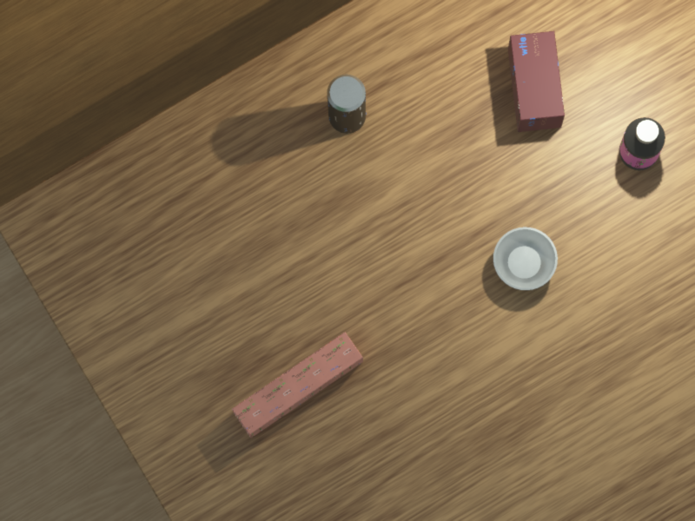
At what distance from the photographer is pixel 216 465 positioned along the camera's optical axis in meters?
3.611

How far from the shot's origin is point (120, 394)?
11.913 ft

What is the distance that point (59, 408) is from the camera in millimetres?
4568

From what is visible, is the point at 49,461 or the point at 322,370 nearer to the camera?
the point at 322,370

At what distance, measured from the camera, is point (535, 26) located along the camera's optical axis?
372.6 centimetres

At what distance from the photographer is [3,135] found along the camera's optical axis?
12.513 feet

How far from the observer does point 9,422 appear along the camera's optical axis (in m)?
4.564

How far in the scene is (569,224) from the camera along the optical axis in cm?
367.0

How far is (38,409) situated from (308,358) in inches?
43.02

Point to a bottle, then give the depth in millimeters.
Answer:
(642, 143), 3586 millimeters

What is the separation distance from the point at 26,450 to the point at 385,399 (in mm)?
1122

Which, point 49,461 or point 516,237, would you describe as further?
point 49,461

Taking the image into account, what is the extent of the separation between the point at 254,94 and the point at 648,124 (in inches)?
22.19

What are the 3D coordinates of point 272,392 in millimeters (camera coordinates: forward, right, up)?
(3590, -103, -181)

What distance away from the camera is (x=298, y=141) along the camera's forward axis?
3697mm

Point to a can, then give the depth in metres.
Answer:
(347,103), 3.569 metres

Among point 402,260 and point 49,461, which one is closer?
point 402,260

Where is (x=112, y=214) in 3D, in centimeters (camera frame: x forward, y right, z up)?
(368.0, -33.2, 6.6)

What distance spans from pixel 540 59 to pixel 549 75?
2.7cm
